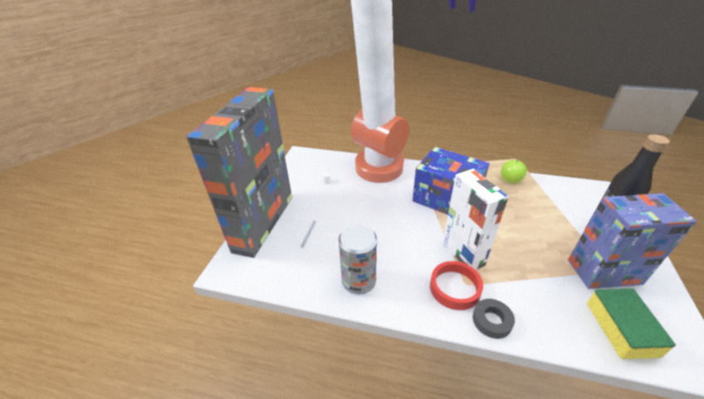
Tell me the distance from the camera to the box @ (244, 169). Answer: About 24.8 inches.
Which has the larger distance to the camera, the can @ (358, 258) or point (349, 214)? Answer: Point (349, 214).
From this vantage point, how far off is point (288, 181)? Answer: About 32.5 inches.
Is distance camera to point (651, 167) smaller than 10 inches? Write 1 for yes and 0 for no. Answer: 0
